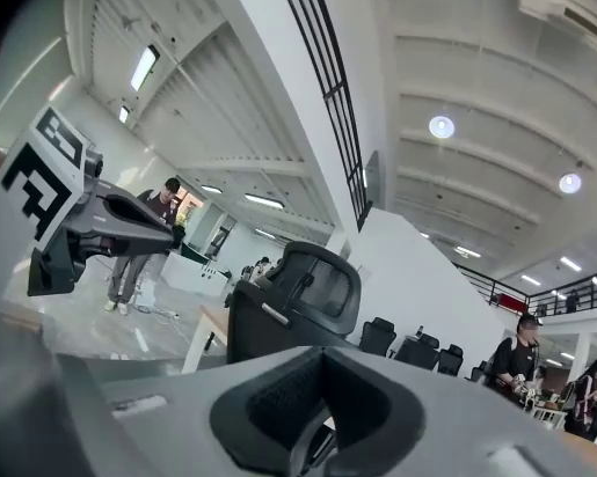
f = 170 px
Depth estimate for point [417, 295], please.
The depth is 2.85m.
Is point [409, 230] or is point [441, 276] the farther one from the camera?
Point [409, 230] is more distant.
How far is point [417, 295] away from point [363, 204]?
Looks like 2.49m.
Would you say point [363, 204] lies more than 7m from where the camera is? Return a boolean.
false
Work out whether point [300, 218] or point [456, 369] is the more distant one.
Point [300, 218] is deeper.
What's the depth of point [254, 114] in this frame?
Its depth is about 1.93m.
